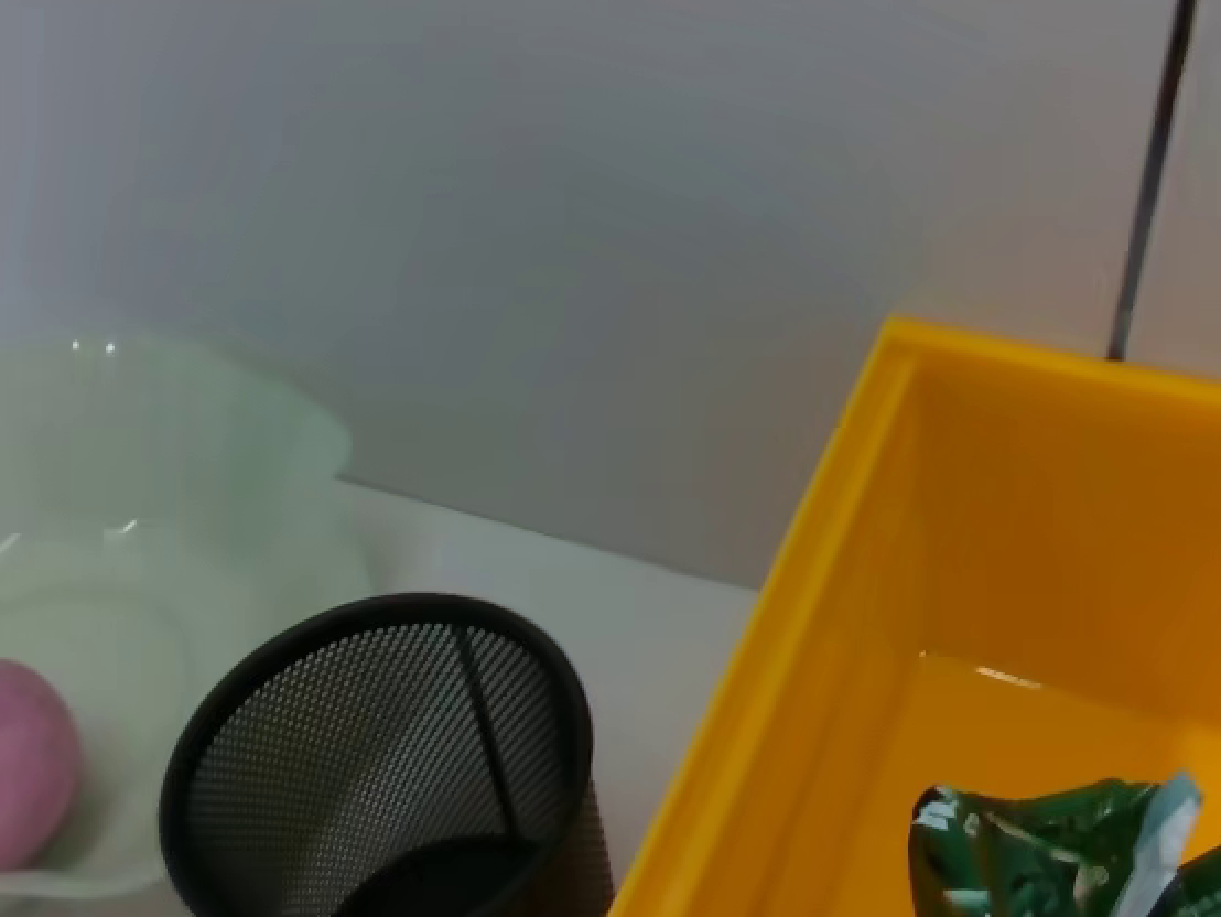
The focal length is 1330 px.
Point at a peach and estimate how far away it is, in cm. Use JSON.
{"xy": [36, 757], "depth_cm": 33.0}
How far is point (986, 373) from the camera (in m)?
0.313
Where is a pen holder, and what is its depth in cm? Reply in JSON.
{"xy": [389, 746], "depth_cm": 30.4}
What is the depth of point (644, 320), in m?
0.352
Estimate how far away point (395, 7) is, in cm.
31.4
